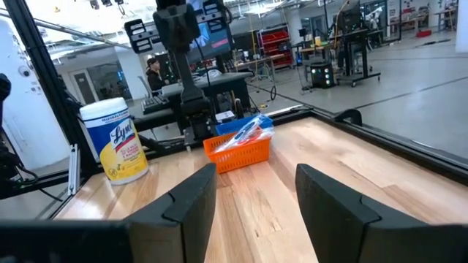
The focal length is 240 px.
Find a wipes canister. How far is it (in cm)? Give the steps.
Position in the image: (104, 114)
Edge pixels: (100, 101), (130, 180)
Span in pixels = sqrt((130 - 100)**2 + (180 - 101)**2) = 85 px
Physical span ~ 20.9 cm
Depth = focal length * physical span / span in pixels = 240 * 20.9 / 85 = 59.0 cm
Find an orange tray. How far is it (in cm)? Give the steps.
Position in the image: (235, 158)
Edge pixels: (209, 157), (270, 140)
Span in pixels = sqrt((270 - 209)**2 + (157 - 140)**2) = 63 px
Physical span ~ 13.8 cm
Depth = focal length * physical span / span in pixels = 240 * 13.8 / 63 = 52.6 cm
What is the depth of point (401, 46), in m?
5.40
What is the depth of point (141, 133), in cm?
109.2
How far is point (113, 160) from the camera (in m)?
0.58
